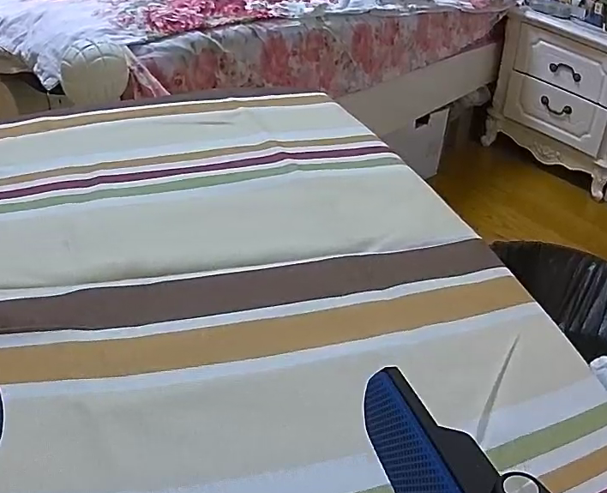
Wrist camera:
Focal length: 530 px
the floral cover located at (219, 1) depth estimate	85.1 centimeters
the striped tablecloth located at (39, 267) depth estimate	27.2 centimeters
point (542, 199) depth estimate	170.4 centimeters
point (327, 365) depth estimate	24.0 centimeters
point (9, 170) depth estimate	35.6 centimeters
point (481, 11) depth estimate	147.3 centimeters
